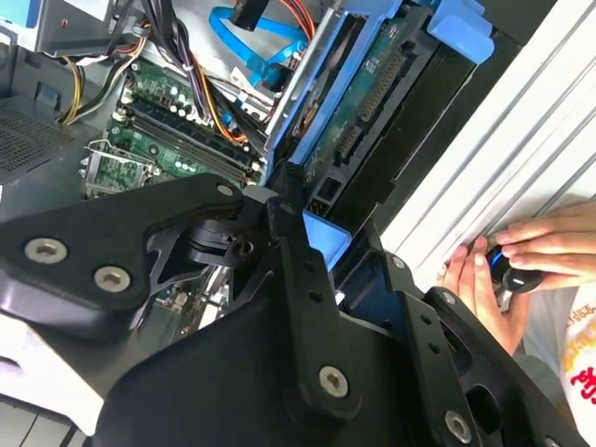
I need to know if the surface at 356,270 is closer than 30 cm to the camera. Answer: yep
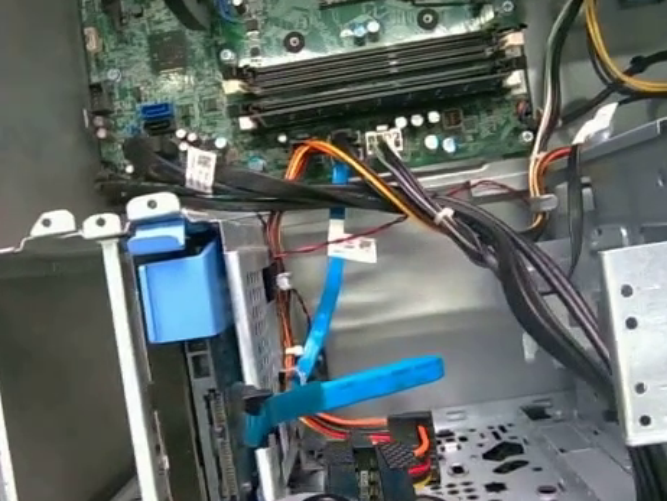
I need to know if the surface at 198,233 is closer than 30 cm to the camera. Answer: yep
